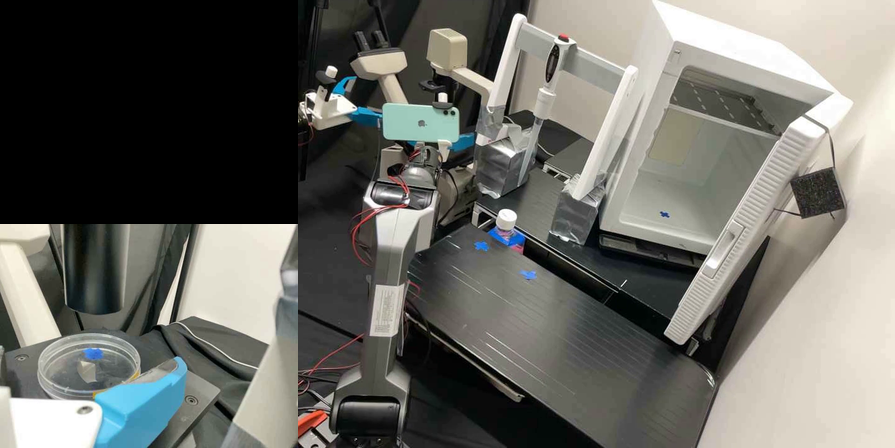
### How far does the black cylinder at [95, 270] lie from the point of view of this shot? No need to be exact. Reply in plain English.
The camera is 14 centimeters from the black cylinder at [95, 270].

### How much more distant from the viewpoint is the surface at [179, 269] than the surface at [139, 351]? No need to be exact. Reply in plain English.
Roughly 70 centimeters farther from the camera.

### Distance of the surface at [207, 375] from the lens? No need to be exact. Reply in plain English.
The depth is 54 centimeters.

### Depth to the surface at [150, 324], please. No need to be exact. Reply in plain English.
About 111 centimeters from the camera.

### Please report the distance between the lens and the surface at [176, 290]. No need to be exact. Reply in plain English.
About 101 centimeters.

### What depth does the camera see the surface at [164, 346] at? No need to be exact. Reply in plain English.
It's roughly 66 centimeters from the lens.

### How far is it from the surface at [164, 346] over to the surface at [207, 375]? No need to be exact. Reply in plain English.
Roughly 17 centimeters.

